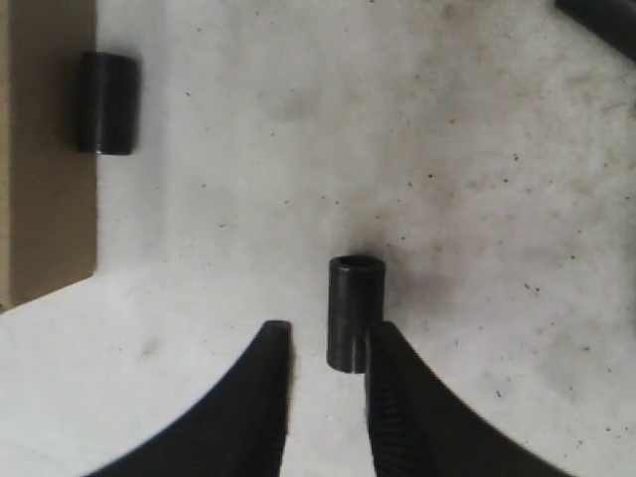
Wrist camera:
distance from camera to the point at (x=345, y=195)? (Unit: centimetres) Leave out the unit.
16.5
What's the distance from my viewpoint to the upright sleeve @ (x=356, y=313)? (Unit: centimetres) Leave out the unit.
15.3
What depth does the camera see the point at (x=374, y=362) at? (Unit: centimetres) Leave out the unit.
10.2
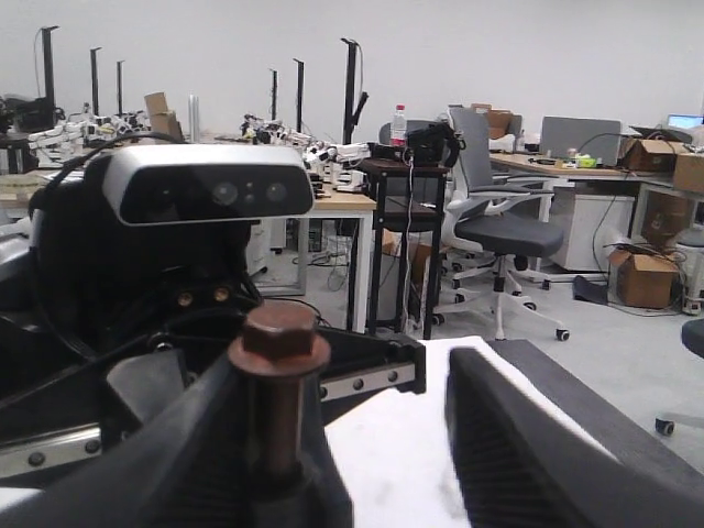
distance from camera to the bolt @ (x=278, y=378)? (Unit: centimetres) Leave out the unit.
9.6
What's the distance from my viewpoint to the point at (x=668, y=173)? (Unit: centimetres) Leave out the unit.
352.5
What depth does the camera see the point at (x=382, y=66) at? (Unit: centimetres) Leave out the unit.
475.4
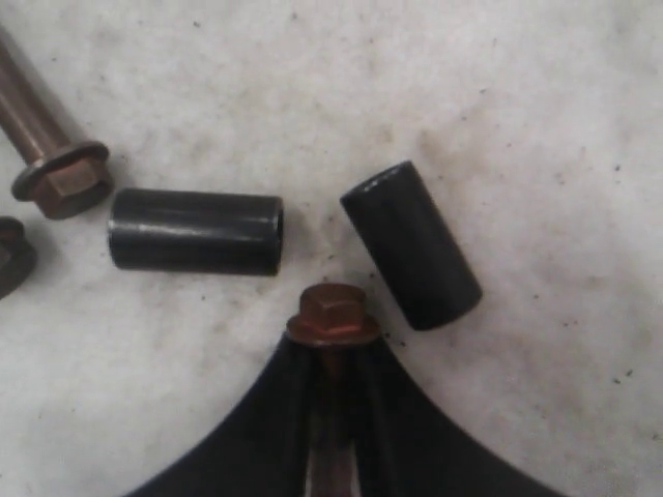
distance from camera to the point at (x=544, y=289)? (Unit: centimetres) Leave out the unit.
12.4
What's the distance from my viewpoint to the copper bolt @ (x=333, y=315)? (Unit: centimetres) Leave out the unit.
10.6
What depth does the camera see the point at (x=348, y=321) at? (Unit: centimetres) Leave out the unit.
10.8
